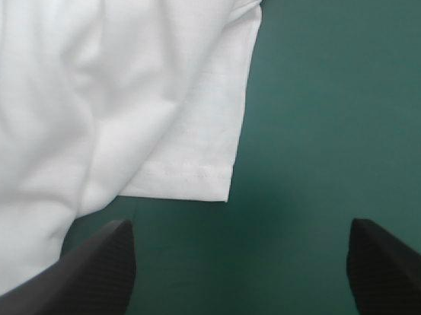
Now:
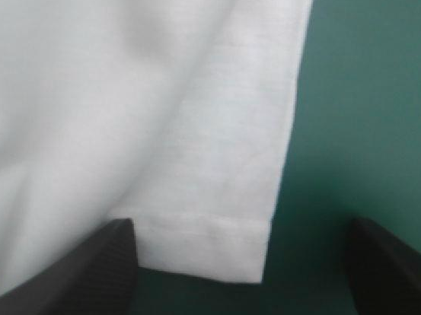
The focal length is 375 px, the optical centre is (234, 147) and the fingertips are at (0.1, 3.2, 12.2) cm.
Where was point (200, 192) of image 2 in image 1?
[194, 151]
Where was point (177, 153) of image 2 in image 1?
[182, 130]
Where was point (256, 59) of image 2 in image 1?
[223, 80]
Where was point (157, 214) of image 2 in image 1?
[170, 165]
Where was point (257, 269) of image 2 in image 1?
[225, 193]
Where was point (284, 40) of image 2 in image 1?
[238, 70]
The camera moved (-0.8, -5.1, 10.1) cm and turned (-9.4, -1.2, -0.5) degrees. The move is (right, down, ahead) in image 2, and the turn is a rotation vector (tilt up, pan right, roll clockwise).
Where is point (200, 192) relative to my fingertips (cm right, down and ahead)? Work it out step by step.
Match in image 1: (194, 151)
Lens distortion: small
Corrected for the turn = (194, 151) rotated by (9.4, 1.2, 0.5) degrees = (202, 89)
Disparity in y = 89 - 192 = -103 px
Pixels from centre = 89 - 147 = -58 px
Depth = (focal length * move down - pixels from centre * move ahead) / disparity = (375 * (-5.1) - (-58) * 10.1) / (-103) = (-1912.5 - (-585.8)) / (-103) = -1326.7 / (-103) = 12.9 cm
Right of the camera = (x - centre x) * depth / focal length = (200 - 234) * 12.9 / 375 = -1.2 cm
Down from the camera = (y - centre y) * depth / focal length = (192 - 147) * 12.9 / 375 = 1.5 cm
Offset = (right, down, depth) - fingertips = (-1.2, 1.5, 12.9) - (0.1, 3.2, 12.2) = (-1.3, -1.7, 0.7) cm
Would closing now pinch that exact spot? maybe
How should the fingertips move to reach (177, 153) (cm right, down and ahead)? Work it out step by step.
Match in image 1: (182, 130)
Lens distortion: small
Corrected for the turn = (182, 130) rotated by (9.4, 1.2, 0.5) degrees = (189, 67)
Disparity in y = 67 - 153 = -86 px
Pixels from centre = 67 - 147 = -80 px
Depth = (focal length * move down - pixels from centre * move ahead) / disparity = (375 * (-5.1) - (-80) * 10.1) / (-86) = (-1912.5 - (-808)) / (-86) = -1104.5 / (-86) = 12.8 cm
Right of the camera = (x - centre x) * depth / focal length = (177 - 234) * 12.8 / 375 = -1.9 cm
Down from the camera = (y - centre y) * depth / focal length = (153 - 147) * 12.8 / 375 = 0.2 cm
Offset = (right, down, depth) - fingertips = (-1.9, 0.2, 12.8) - (0.1, 3.2, 12.2) = (-2.0, -3.0, 0.6) cm
Would closing now pinch that exact spot? no
